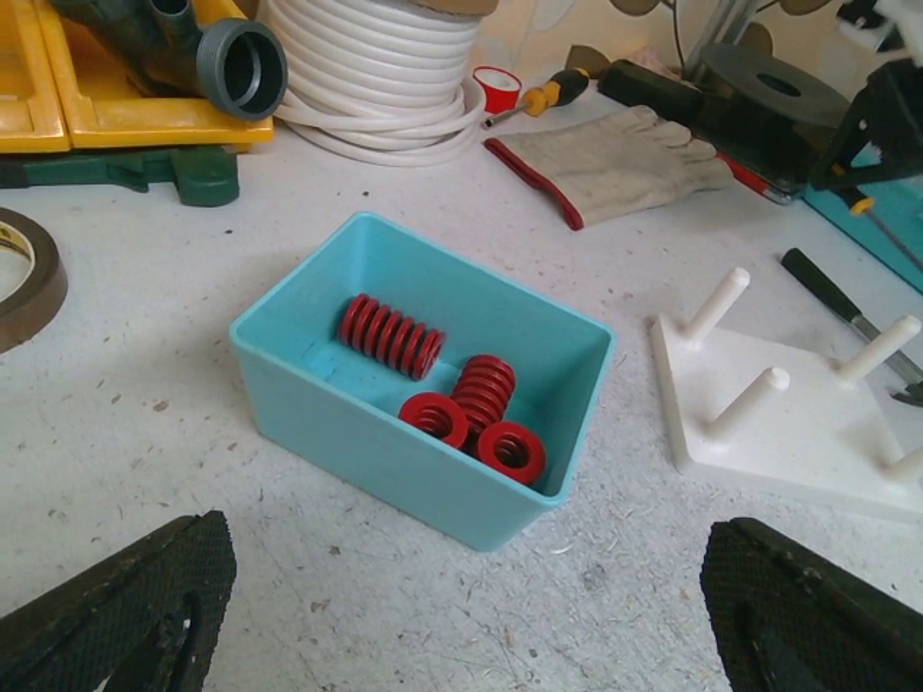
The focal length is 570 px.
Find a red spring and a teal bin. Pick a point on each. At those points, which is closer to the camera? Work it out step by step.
Red spring: pixel (377, 330), depth ≈ 29.5 cm
Teal bin: pixel (325, 400), depth ≈ 21.6 cm
Depths: 21.6 < 29.5
Closer to the camera: teal bin
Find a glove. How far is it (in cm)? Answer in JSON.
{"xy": [626, 162], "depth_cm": 51.7}
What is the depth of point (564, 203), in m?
0.46
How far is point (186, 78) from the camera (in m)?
0.35
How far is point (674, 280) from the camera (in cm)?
44.8
